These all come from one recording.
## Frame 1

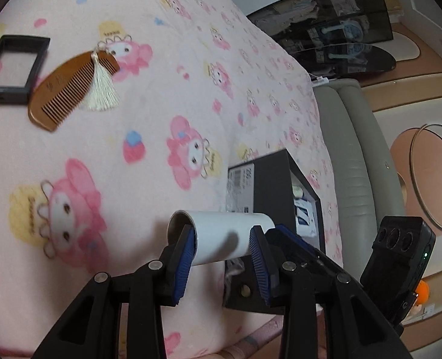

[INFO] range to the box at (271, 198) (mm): 248
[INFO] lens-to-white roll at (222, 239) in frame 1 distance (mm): 131
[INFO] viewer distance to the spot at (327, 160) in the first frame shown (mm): 866
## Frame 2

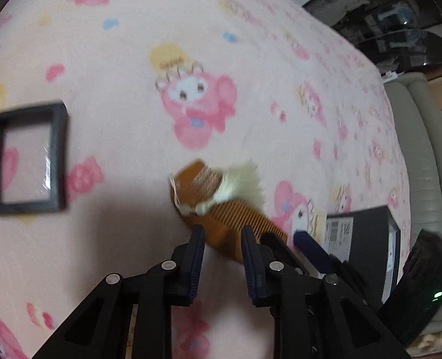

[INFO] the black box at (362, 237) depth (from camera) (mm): 190
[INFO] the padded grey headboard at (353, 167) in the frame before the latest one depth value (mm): 853
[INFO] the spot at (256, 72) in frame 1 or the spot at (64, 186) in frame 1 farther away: spot at (256, 72) in frame 1
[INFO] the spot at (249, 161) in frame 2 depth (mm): 162
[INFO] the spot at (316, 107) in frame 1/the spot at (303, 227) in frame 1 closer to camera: spot at (303, 227) in frame 1
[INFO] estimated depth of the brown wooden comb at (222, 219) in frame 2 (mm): 133
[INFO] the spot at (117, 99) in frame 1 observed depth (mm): 156
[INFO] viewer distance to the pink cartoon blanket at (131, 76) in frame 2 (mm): 118
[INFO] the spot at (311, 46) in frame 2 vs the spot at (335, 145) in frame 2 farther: spot at (311, 46) in frame 2
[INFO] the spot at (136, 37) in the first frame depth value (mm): 174
